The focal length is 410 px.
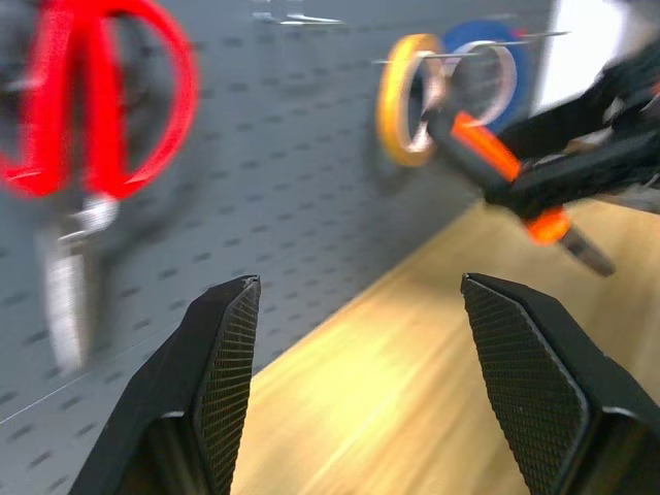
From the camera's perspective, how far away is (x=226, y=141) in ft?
0.812

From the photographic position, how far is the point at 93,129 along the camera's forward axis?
0.166 metres

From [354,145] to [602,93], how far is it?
6.86 inches

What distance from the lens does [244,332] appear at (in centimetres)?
8.9

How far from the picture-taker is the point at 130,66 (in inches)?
7.48

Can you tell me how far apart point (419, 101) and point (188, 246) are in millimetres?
243

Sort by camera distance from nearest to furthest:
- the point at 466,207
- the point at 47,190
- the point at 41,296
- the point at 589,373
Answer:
the point at 589,373 → the point at 47,190 → the point at 41,296 → the point at 466,207

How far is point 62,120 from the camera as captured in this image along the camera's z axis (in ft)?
0.512

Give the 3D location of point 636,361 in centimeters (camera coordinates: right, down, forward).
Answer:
(25.0, 9.0, 32.9)

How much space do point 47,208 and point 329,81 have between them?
196 millimetres

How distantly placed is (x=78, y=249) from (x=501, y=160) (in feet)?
0.714

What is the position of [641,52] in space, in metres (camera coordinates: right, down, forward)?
(0.147, -0.094, 0.189)

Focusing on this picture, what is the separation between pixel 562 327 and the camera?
0.072m

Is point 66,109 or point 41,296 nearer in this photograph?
point 66,109

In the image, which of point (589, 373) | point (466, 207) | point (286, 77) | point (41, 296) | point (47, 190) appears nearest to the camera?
point (589, 373)

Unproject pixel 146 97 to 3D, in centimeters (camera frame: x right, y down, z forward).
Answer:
(-9.2, -7.7, 20.0)

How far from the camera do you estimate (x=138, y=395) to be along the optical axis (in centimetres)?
6.2

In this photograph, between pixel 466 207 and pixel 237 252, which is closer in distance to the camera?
pixel 237 252

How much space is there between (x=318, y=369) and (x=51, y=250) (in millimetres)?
216

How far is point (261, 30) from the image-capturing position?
238mm

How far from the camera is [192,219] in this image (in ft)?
0.813

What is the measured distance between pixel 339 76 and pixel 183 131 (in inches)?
6.04

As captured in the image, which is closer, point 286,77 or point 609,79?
point 609,79
